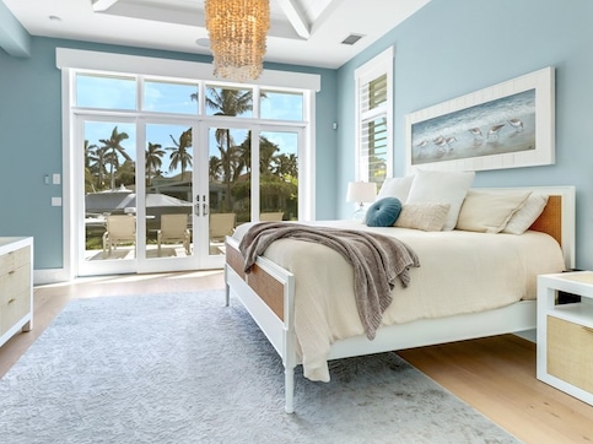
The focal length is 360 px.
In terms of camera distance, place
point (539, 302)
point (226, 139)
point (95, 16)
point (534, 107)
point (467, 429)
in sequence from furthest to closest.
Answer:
point (226, 139) > point (95, 16) > point (534, 107) > point (539, 302) > point (467, 429)

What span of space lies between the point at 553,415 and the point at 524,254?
34.5 inches

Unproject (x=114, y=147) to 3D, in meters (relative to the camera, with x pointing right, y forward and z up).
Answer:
(-2.34, 4.54, 0.96)

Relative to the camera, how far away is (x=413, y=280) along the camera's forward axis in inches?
77.9

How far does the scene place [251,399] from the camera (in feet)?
6.11

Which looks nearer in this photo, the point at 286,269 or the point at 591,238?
the point at 286,269

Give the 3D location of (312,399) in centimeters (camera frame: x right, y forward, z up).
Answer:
(8, 188, -90)

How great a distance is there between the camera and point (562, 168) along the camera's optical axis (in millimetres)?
2591

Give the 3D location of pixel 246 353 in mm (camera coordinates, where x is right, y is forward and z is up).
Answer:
(-335, 2385, -858)

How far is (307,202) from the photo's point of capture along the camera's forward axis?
5546 mm

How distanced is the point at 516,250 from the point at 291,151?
12.2ft

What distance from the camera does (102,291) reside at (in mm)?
3877

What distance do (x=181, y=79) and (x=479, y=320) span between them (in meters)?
4.40

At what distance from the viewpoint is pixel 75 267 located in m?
4.44

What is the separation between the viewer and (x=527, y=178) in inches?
112

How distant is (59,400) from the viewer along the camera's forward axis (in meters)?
1.80

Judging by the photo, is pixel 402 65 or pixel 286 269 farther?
pixel 402 65

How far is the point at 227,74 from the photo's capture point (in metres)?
2.89

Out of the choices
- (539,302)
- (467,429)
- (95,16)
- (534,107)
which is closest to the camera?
(467,429)

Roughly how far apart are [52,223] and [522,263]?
15.6 ft

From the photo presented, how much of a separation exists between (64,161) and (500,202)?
455 centimetres

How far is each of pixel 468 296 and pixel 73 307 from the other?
3.28m

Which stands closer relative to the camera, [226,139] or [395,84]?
[395,84]
